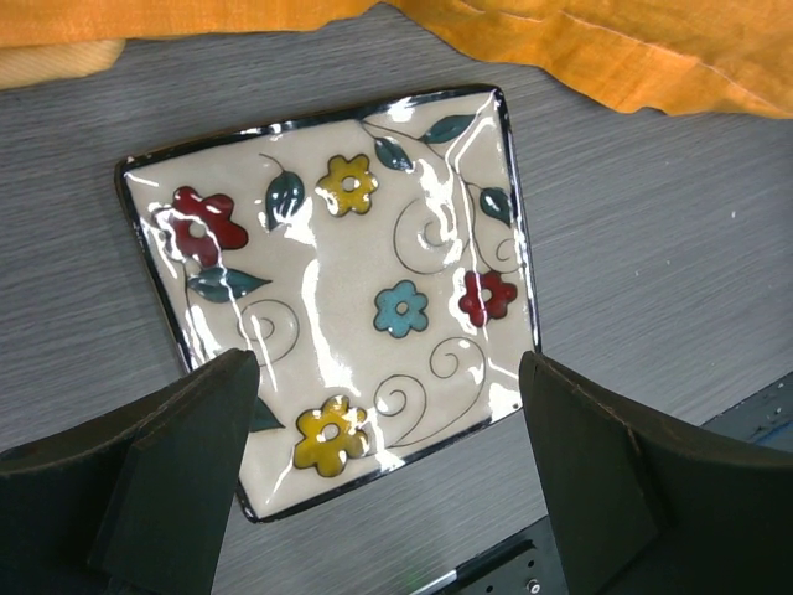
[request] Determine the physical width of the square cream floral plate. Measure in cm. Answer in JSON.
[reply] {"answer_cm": 21.2}
